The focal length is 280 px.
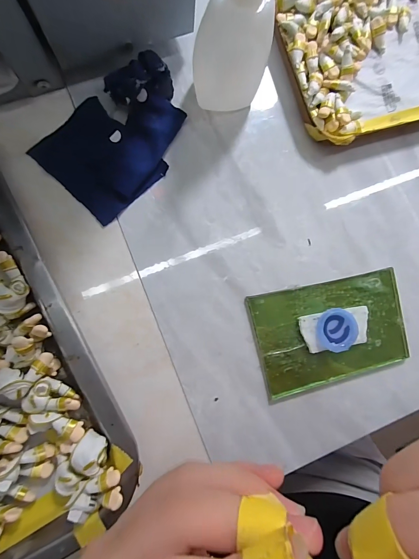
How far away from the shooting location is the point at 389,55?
0.21 metres

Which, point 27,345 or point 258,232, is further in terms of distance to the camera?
point 258,232

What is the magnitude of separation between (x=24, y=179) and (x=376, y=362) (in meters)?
0.26

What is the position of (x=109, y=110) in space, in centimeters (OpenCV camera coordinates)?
(-6.6, -11.1, 18.6)

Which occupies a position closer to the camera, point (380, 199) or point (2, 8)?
point (2, 8)

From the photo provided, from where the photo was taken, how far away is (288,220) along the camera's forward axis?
197 millimetres

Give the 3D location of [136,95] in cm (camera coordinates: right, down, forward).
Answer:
(-4.5, -11.5, 17.6)

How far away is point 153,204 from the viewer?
0.616 ft

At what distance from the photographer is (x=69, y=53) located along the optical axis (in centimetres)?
16.4

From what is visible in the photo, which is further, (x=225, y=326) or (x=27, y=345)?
(x=225, y=326)

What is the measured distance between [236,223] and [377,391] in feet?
0.50

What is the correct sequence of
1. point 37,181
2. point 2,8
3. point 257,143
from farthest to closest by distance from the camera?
point 257,143 > point 37,181 > point 2,8

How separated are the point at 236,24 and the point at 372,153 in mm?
131

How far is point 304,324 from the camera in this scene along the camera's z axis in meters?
0.19

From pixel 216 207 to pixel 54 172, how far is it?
106 millimetres

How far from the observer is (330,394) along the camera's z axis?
193mm

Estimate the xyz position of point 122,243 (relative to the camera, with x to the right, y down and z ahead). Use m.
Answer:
(-0.057, -0.024, 0.184)

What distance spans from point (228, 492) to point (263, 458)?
9.8 centimetres

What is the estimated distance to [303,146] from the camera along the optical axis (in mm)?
200

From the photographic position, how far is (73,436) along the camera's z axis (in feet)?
0.51

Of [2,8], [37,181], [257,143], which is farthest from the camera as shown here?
[257,143]

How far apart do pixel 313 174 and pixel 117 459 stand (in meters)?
0.22

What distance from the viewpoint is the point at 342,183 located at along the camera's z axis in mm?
202
